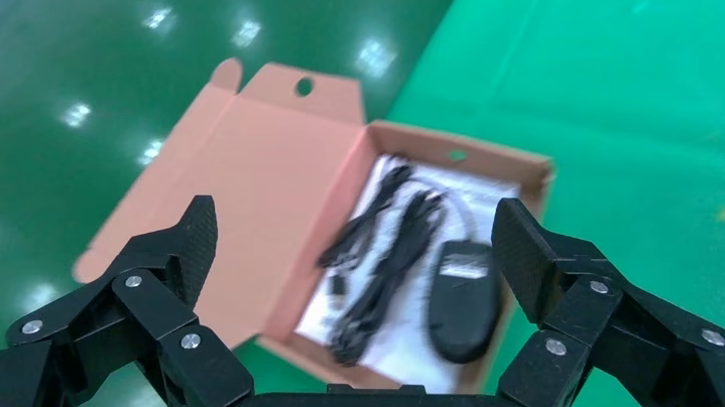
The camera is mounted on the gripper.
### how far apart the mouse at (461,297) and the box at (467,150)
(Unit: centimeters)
13.3

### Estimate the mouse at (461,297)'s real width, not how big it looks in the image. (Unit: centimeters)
5.8

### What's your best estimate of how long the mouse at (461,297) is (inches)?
3.9

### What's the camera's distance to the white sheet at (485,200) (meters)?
0.404

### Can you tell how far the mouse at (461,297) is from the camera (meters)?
0.358

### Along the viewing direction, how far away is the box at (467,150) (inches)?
15.8

